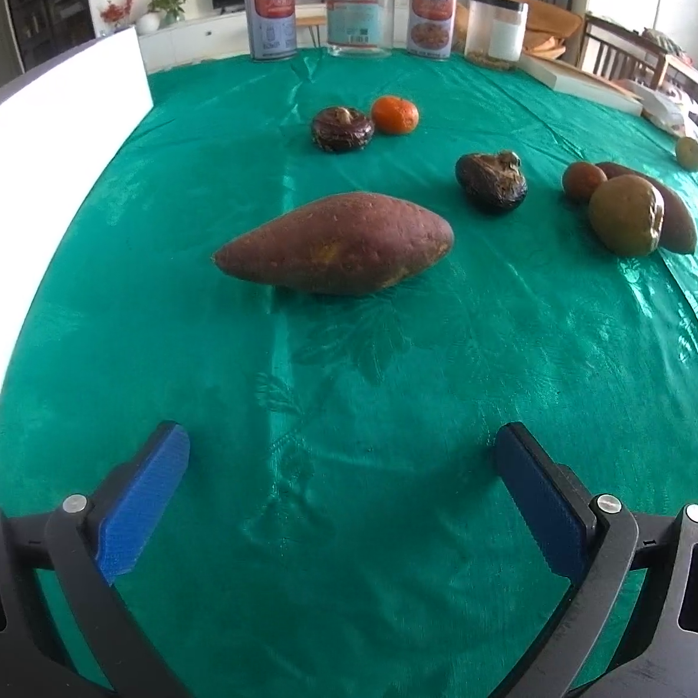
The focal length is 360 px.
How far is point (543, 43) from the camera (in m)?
1.193
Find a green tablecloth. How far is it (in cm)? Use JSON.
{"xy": [345, 403], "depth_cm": 12.0}
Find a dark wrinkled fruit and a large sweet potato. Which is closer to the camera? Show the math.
Dark wrinkled fruit: at (492, 180), depth ~ 16.6 cm
Large sweet potato: at (336, 250), depth ~ 12.2 cm
Comparison: 12.2 < 16.6
Closer to the camera: large sweet potato
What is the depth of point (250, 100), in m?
0.282
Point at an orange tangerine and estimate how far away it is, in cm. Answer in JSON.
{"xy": [395, 114], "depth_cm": 21.9}
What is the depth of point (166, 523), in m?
0.094
